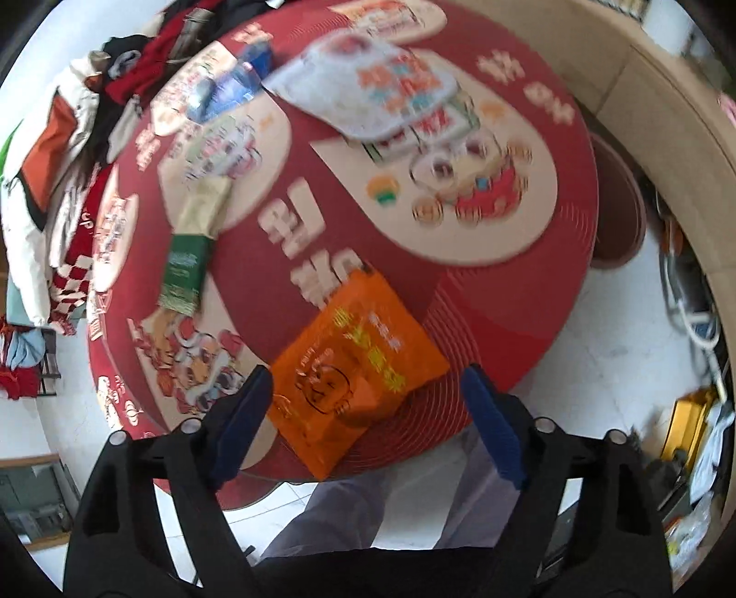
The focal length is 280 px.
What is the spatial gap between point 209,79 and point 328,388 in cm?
34.2

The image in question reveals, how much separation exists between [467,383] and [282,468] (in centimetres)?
14.9

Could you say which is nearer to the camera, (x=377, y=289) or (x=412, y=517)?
(x=377, y=289)

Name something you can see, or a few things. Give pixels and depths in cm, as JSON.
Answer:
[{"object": "tea packet", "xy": [189, 262], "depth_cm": 19.0}, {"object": "orange packet", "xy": [359, 368], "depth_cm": 15.3}]

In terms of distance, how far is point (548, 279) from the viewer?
150mm

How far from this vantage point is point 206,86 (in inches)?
8.25

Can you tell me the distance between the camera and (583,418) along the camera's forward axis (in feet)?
1.61

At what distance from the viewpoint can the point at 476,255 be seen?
161 millimetres

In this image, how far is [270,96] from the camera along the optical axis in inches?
8.33

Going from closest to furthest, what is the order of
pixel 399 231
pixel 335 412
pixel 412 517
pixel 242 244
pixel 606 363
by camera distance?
pixel 335 412 → pixel 399 231 → pixel 242 244 → pixel 606 363 → pixel 412 517

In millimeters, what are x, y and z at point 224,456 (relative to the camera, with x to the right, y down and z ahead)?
(-42, 47, 64)

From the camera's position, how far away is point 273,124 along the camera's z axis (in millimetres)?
204

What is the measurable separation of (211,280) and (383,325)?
0.14 meters

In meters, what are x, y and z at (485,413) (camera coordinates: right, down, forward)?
(0.039, 0.040, 0.084)

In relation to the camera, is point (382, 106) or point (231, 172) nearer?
point (382, 106)

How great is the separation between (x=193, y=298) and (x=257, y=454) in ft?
0.42

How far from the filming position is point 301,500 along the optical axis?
0.61 m

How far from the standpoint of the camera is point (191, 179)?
0.22m
